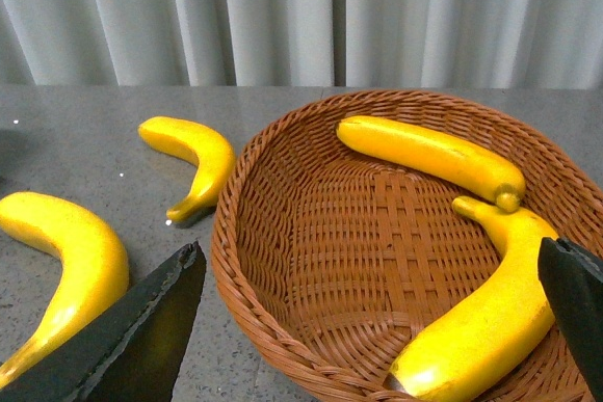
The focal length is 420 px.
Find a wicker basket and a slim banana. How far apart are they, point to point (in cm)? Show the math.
Wicker basket: pixel (342, 248), depth ≈ 31.6 cm
Slim banana: pixel (442, 155), depth ≈ 36.3 cm
Gap across the image ≈ 11.5 cm
Depth gap = 36.3 − 31.6 = 4.7 cm
Straight-line distance = √(gap across the image² + depth gap²) = √(11.5² + 4.7²) = 12.4 cm
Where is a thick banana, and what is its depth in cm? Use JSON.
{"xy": [51, 224], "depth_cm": 30.3}
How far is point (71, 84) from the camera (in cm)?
69.6
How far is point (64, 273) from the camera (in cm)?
26.6
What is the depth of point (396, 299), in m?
0.274
